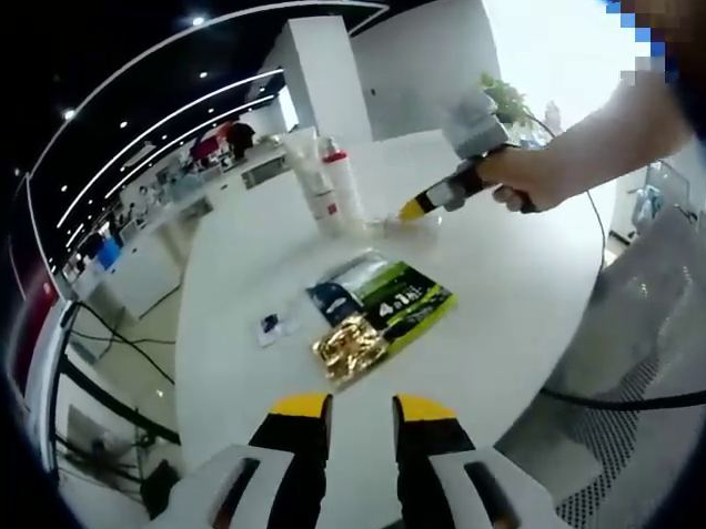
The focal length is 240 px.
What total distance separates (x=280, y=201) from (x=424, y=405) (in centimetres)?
67.5

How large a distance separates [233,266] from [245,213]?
32.7 centimetres

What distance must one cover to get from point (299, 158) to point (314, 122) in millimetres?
2490

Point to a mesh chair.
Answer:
[653,332]

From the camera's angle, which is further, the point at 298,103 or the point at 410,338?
the point at 298,103

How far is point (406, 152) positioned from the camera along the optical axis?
818 mm

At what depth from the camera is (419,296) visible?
0.238 m

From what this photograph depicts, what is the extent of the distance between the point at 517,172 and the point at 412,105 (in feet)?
9.842

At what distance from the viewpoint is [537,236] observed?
273 millimetres

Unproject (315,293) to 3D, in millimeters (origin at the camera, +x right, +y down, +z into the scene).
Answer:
(-46, 36, 289)

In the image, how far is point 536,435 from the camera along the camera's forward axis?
0.099 m

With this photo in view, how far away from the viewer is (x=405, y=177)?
56.3 centimetres

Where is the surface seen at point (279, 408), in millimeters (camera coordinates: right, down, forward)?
(-33, 61, 84)

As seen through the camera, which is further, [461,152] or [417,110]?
[417,110]

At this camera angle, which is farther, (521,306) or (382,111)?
(382,111)

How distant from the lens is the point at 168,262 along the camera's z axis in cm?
203.2

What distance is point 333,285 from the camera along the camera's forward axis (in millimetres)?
289

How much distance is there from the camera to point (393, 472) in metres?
0.116
